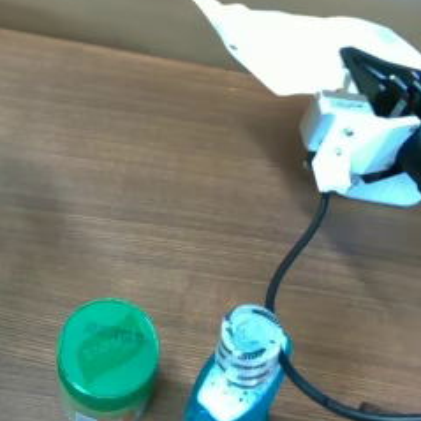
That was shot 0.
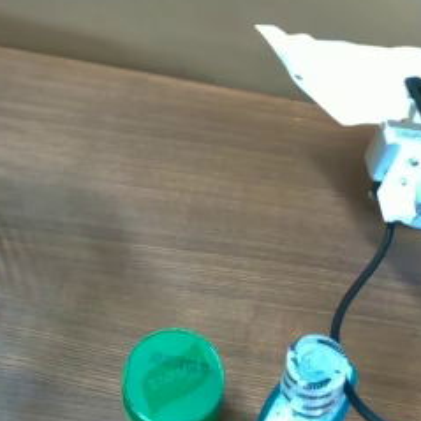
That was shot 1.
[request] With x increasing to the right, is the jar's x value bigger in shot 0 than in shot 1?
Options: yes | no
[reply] no
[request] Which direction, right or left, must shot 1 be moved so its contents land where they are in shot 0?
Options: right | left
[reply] left
